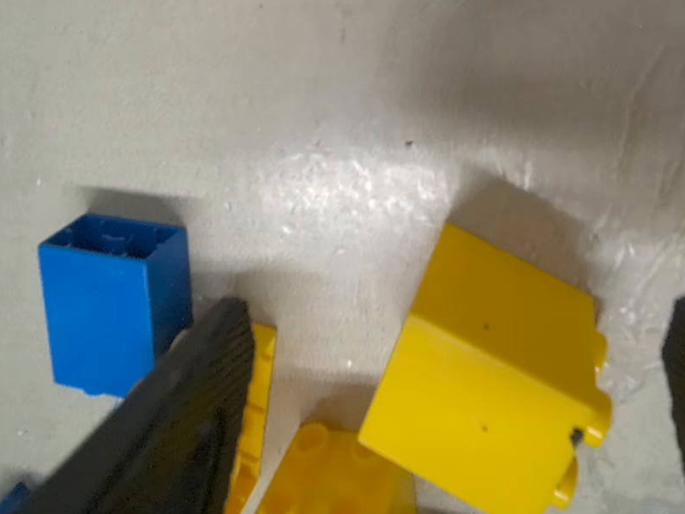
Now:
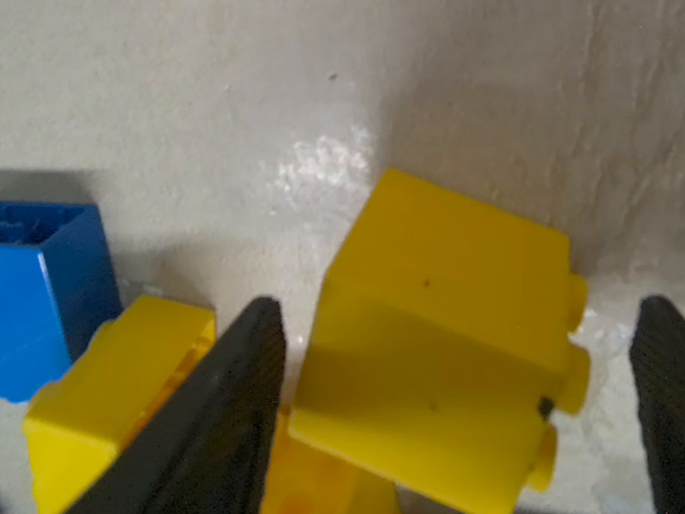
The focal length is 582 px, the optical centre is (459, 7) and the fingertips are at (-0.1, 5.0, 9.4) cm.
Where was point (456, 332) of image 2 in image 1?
[512, 369]
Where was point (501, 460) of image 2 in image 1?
[535, 478]
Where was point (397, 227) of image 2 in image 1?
[460, 277]
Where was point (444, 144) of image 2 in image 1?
[495, 210]
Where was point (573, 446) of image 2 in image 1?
[579, 480]
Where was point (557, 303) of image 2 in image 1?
[588, 350]
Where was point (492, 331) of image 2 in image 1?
[539, 371]
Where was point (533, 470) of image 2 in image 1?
[559, 490]
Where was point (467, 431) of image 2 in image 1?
[511, 450]
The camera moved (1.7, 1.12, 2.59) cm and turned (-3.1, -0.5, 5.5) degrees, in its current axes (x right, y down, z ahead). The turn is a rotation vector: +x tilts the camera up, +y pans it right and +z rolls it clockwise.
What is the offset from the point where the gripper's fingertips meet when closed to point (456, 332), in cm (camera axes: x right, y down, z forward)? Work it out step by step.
In image 1: (512, 369)
Lens distortion: small
Corrected for the turn = (512, 369) rotated by (3.1, 0.5, -5.5) degrees = (547, 320)
Disparity in x = 547 - 456 = 91 px
Pixels from centre = 547 - 459 = 88 px
Depth = (focal length × move right - pixels from centre × move ahead) / disparity = (582 × 1.7 - 88 × 2.59) / 91 = (989.4 - 227.92) / 91 = 761.48 / 91 = 8.4 cm
Right of the camera ≈ -0.1 cm
Down from the camera ≈ 4.4 cm
From the fingertips = (right, down, depth) - fingertips = (-0.1, 4.4, 8.4) - (-0.1, 5.0, 9.4) = (0.0, -0.6, -1.0) cm
Would closing now pinch that exact spot? maybe
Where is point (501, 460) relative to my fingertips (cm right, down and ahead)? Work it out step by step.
In image 1: (535, 478)
Lens distortion: small
Corrected for the turn = (535, 478) rotated by (3.1, 0.5, -5.5) degrees = (579, 420)
Disparity in x = 579 - 501 = 78 px
Pixels from centre = 579 - 459 = 120 px
Depth = (focal length × move right - pixels from centre × move ahead) / disparity = (582 × 1.7 - 120 × 2.59) / 78 = (989.4 - 310.8) / 78 = 678.6 / 78 = 8.7 cm
Right of the camera ≈ 0.6 cm
Down from the camera ≈ 6.4 cm
From the fingertips = (right, down, depth) - fingertips = (0.6, 6.4, 8.7) - (-0.1, 5.0, 9.4) = (0.7, 1.4, -0.7) cm
Would closing now pinch that exact spot? yes
